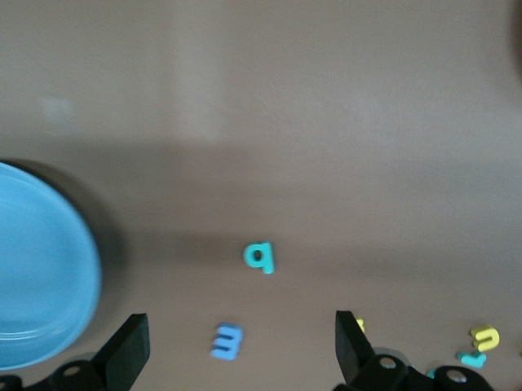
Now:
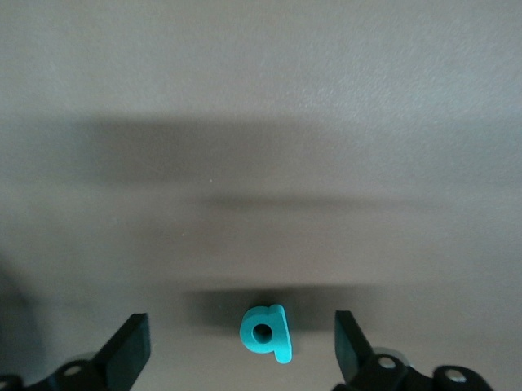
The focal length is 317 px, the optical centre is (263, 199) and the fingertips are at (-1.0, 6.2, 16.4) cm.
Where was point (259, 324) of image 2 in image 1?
[255, 250]
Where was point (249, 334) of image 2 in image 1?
[248, 255]
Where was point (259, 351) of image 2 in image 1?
[253, 266]
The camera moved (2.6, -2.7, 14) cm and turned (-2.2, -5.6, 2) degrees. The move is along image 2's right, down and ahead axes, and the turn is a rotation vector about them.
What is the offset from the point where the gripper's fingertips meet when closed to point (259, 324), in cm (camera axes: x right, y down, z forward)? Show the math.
Match in image 1: (255, 250)
Lens distortion: small
Without the rotation = (255, 250) rotated by (2.2, 5.6, -2) degrees = (288, 237)
Disparity in y = 237 − 324 = -87 px
Pixels from centre = 237 − 199 = 38 px
Depth = (focal length × move down − pixels from centre × move ahead) / disparity = (317 × (-2.7) − 38 × 14) / (-87) = (-855.9 − 532) / (-87) = -1387.9 / (-87) = 16.0 cm
Right of the camera = (x − centre x) × depth / focal length = (259 − 263) × 16.0 / 317 = -0.2 cm
Down from the camera = (y − centre y) × depth / focal length = (324 − 199) × 16.0 / 317 = 6.3 cm
Offset = (right, down, depth) − fingertips = (-0.2, 6.3, 16.0) − (-1.0, 6.2, 16.4) = (0.8, 0.1, -0.4) cm
Between the fingers? yes
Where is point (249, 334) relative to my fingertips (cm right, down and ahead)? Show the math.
Match in image 1: (248, 255)
Lens distortion: small
Without the rotation = (248, 255) rotated by (2.2, 5.6, -2) degrees = (281, 242)
Disparity in y = 242 − 334 = -92 px
Pixels from centre = 242 − 199 = 43 px
Depth = (focal length × move down − pixels from centre × move ahead) / disparity = (317 × (-2.7) − 43 × 14) / (-92) = (-855.9 − 602) / (-92) = -1457.9 / (-92) = 15.8 cm
Right of the camera = (x − centre x) × depth / focal length = (249 − 263) × 15.8 / 317 = -0.7 cm
Down from the camera = (y − centre y) × depth / focal length = (334 − 199) × 15.8 / 317 = 6.7 cm
Offset = (right, down, depth) − fingertips = (-0.7, 6.7, 15.8) − (-1.0, 6.2, 16.4) = (0.3, 0.5, -0.6) cm
Between the fingers? yes
